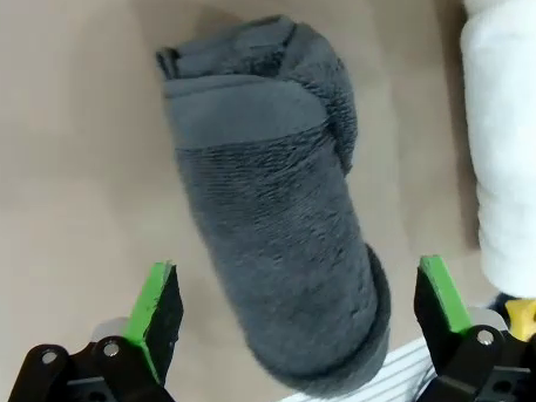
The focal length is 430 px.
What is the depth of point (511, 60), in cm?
20.3
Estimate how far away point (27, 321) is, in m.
0.207
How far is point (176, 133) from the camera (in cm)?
16.6
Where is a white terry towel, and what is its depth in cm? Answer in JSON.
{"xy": [528, 34], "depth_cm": 19.4}
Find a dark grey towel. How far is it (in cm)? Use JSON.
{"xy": [259, 93], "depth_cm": 14.4}
